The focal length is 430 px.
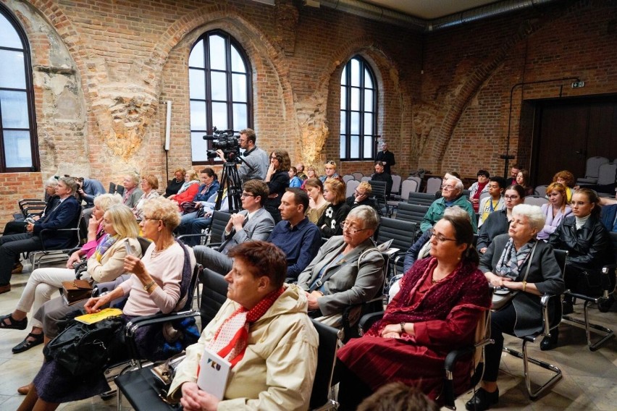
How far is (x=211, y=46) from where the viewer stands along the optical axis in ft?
29.6

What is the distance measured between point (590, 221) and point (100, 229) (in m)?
4.29

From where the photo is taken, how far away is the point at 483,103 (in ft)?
36.6

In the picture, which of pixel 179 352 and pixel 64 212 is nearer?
pixel 179 352

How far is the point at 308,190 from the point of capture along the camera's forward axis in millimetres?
4809

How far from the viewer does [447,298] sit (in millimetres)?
2094

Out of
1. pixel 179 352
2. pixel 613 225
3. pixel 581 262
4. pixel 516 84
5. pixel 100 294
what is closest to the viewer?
pixel 179 352

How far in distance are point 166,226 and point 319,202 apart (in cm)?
234

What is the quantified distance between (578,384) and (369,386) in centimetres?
180

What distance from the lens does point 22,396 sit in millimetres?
2750

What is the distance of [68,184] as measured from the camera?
4918mm

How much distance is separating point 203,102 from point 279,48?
2.08 m

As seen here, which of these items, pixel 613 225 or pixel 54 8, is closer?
pixel 613 225

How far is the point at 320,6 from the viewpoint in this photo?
9883 mm

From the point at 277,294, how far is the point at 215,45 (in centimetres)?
845

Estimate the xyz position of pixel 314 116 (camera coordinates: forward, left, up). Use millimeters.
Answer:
(10117, -146, 2099)

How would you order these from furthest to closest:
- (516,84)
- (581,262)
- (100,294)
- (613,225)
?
(516,84)
(613,225)
(581,262)
(100,294)

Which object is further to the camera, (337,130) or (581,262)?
(337,130)

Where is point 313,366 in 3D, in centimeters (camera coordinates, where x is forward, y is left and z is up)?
(161, -2, -61)

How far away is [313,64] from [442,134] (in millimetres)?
4294

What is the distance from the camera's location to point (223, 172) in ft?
18.0

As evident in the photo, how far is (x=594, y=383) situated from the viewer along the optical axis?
290cm

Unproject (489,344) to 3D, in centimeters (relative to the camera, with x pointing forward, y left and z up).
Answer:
(251, -106, -82)
